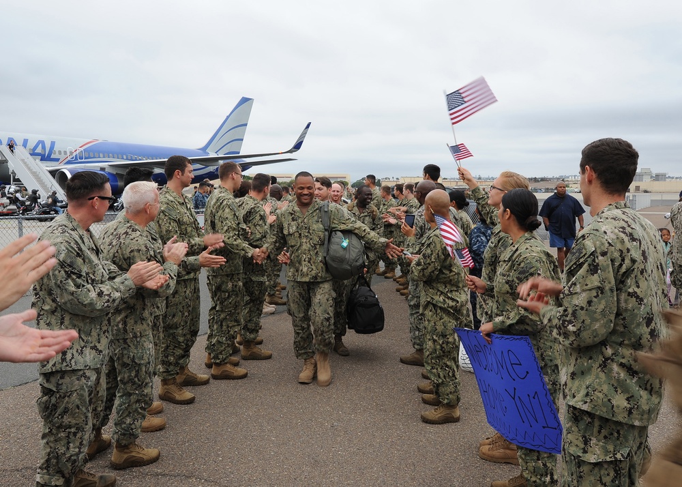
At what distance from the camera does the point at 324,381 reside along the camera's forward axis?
5156 millimetres

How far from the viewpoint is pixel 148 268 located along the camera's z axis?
3158 mm

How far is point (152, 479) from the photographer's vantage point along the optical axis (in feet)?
11.2

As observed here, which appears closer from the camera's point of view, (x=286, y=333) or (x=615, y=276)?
(x=615, y=276)

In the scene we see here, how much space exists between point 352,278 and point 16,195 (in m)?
22.4

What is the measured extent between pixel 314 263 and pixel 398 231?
4778 mm

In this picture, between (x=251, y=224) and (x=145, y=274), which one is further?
(x=251, y=224)

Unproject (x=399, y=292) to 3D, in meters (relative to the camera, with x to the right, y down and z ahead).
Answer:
(1.23, 1.05, 9.94)

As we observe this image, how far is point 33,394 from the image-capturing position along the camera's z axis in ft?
15.5

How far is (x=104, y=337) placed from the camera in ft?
10.0

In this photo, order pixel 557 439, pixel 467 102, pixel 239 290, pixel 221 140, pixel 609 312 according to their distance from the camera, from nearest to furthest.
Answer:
1. pixel 609 312
2. pixel 557 439
3. pixel 239 290
4. pixel 467 102
5. pixel 221 140

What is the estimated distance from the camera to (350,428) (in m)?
4.16

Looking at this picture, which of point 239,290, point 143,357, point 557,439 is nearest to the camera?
point 557,439

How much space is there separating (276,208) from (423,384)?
4.71 m

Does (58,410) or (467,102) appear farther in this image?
(467,102)

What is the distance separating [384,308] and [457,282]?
176 inches

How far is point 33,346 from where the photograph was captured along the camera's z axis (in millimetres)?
1873

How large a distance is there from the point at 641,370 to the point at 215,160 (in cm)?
2739

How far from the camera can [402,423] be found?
4.27 meters

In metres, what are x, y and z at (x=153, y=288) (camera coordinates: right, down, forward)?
(-1.27, 0.30, 3.19)

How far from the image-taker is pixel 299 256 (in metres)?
5.19

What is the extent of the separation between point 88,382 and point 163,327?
1810 mm

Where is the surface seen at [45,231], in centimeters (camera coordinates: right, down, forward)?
(-183, -7, 291)
